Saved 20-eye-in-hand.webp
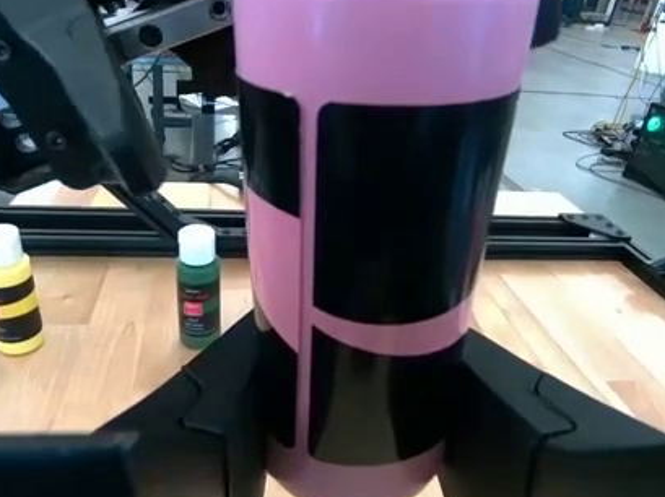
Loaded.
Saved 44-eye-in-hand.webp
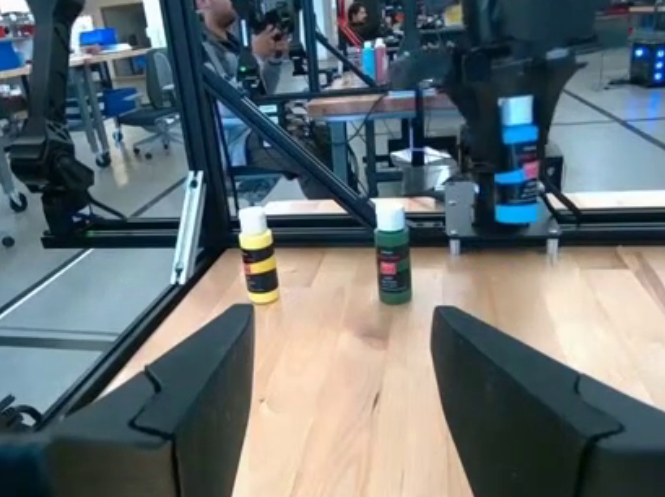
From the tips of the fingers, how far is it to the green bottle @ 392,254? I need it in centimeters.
40.6 cm

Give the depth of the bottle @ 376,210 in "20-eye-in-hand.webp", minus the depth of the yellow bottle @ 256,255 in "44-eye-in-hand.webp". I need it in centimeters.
-47.5 cm

